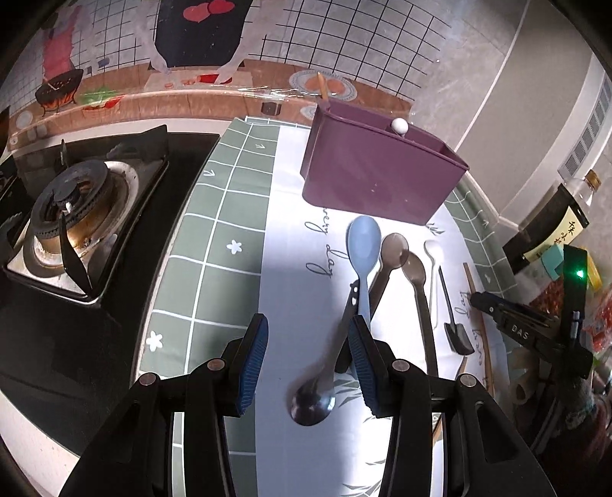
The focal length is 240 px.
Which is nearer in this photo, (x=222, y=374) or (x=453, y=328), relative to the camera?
(x=222, y=374)

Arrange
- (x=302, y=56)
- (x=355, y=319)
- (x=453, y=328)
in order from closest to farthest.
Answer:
(x=355, y=319)
(x=453, y=328)
(x=302, y=56)

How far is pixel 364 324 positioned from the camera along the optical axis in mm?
106

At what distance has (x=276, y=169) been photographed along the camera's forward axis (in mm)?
285

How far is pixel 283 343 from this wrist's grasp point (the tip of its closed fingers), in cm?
4.8

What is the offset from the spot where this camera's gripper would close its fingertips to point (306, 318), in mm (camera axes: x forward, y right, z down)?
(52, 0, 12)

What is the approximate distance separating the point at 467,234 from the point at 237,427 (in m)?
0.40

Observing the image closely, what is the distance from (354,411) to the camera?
0.14 meters

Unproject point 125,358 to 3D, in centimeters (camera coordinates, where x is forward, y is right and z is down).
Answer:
(11.9, -12.9, 7.1)

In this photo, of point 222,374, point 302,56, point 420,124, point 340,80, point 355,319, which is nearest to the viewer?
point 222,374

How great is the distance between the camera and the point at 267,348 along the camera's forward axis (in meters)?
0.16

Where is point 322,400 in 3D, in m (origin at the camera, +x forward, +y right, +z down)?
(0.146, 0.011, 0.101)

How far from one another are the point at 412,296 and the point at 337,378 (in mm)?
117

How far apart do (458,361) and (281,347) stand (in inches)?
7.03

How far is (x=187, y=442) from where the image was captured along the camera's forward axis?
0.04 m

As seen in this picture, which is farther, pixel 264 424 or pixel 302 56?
pixel 302 56

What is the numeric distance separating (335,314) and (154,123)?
428 millimetres

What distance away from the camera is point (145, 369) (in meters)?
0.12

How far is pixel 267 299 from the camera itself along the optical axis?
0.18 m

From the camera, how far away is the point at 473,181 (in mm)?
359

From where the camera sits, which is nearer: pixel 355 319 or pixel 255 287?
pixel 355 319

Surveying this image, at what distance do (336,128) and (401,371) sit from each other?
7.52 inches

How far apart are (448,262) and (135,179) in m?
0.40

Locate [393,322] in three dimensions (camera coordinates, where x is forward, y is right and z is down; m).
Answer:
(0.198, 0.078, 0.058)

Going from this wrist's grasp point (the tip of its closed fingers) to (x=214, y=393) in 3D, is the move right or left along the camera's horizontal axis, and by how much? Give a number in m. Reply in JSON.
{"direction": "left", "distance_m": 0.029}

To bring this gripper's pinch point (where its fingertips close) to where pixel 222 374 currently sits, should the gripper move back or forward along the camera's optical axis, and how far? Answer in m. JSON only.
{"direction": "back", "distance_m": 0.060}

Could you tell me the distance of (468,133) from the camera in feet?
1.19
